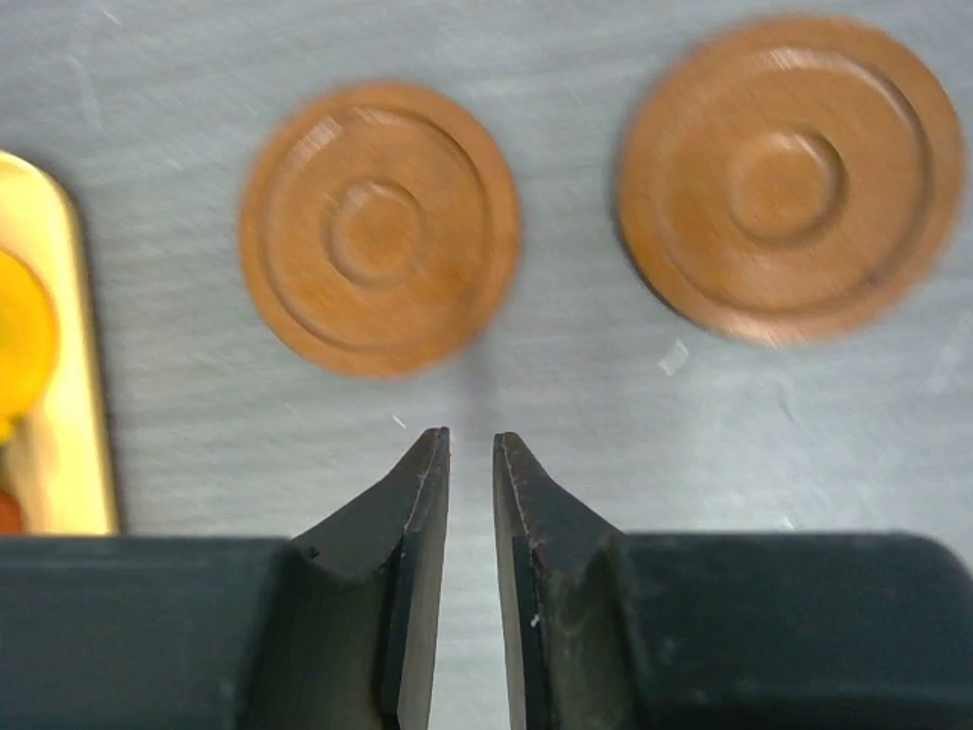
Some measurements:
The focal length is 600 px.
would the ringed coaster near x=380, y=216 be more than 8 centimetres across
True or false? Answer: True.
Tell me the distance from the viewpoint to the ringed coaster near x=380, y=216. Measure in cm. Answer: 22.4 centimetres.
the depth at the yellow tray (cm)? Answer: 25.6 centimetres.
